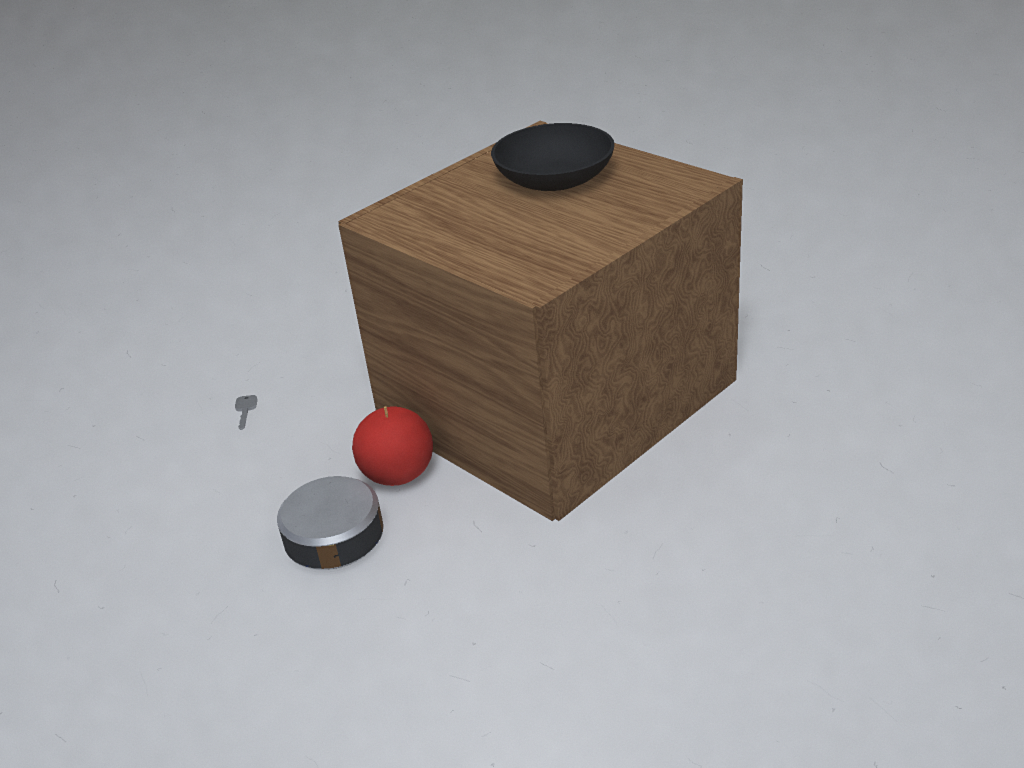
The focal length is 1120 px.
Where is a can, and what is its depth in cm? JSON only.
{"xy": [330, 522], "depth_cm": 91.3}
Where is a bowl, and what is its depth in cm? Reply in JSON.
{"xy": [553, 155], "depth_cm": 101.7}
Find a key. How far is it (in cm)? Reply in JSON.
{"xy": [244, 407], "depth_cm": 111.1}
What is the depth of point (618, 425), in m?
0.95
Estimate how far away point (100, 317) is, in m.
1.29
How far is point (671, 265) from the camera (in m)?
0.93
